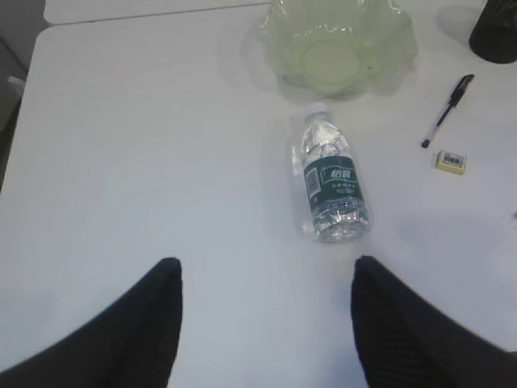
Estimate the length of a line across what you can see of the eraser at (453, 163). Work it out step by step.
Physical span ≈ 3.5 cm
Opposite edges: (436, 159), (465, 166)
Span in the image = √((465 − 436)² + (166 − 159)²) = 30 px
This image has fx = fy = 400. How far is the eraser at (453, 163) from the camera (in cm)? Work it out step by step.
Depth = focal length × physical span / span in the image = 400 × 3.5 / 30 = 46.7 cm
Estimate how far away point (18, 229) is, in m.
0.479
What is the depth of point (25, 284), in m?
0.446
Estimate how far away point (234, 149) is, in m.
0.528
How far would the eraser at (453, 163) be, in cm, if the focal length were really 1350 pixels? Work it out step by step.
Depth = focal length × physical span / span in the image = 1350 × 3.5 / 30 = 157.5 cm
